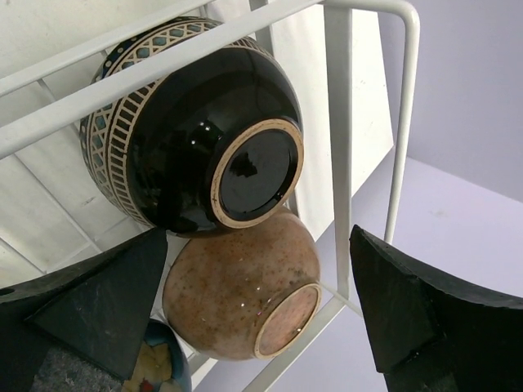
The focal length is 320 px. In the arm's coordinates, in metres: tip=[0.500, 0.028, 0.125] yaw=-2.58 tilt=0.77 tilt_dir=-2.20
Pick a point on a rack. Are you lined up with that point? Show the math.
Rack: pixel (66, 110)
Spot straight below the gripper: (249, 228)
Error right in the image ≈ -0.055 m
Error up in the image ≈ 0.071 m
Image right, in the arm's axes = (cos(yaw), sin(yaw)) = (cos(-2.58), sin(-2.58)) = (-0.846, -0.533)
Image up, in the arm's axes = (-sin(yaw), cos(yaw)) = (0.533, -0.846)
Move = error right × image right + error up × image up = -0.055 × (-0.846, -0.533) + 0.071 × (0.533, -0.846) = (0.084, -0.031) m
Goal = tip + move = (0.500, 0.028) + (0.084, -0.031) = (0.584, -0.003) m
Distance to move = √(0.084² + (-0.031)²) = 0.090 m
Lined up (within 0.02 m)? 0.090 ≥ 0.02, so no
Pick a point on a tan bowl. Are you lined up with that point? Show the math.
Tan bowl: pixel (242, 291)
Spot straight below the gripper: (249, 228)
Error right in the image ≈ 0.002 m
Error up in the image ≈ -0.062 m
Image right, in the arm's axes = (cos(yaw), sin(yaw)) = (cos(-2.58), sin(-2.58)) = (-0.846, -0.533)
Image up, in the arm's axes = (-sin(yaw), cos(yaw)) = (0.533, -0.846)
Move = error right × image right + error up × image up = 0.002 × (-0.846, -0.533) + (-0.062) × (0.533, -0.846) = (-0.035, 0.051) m
Goal = tip + move = (0.500, 0.028) + (-0.035, 0.051) = (0.465, 0.079) m
Distance to move = √((-0.035)² + 0.051²) = 0.062 m
Lined up (within 0.02 m)? 0.062 ≥ 0.02, so no
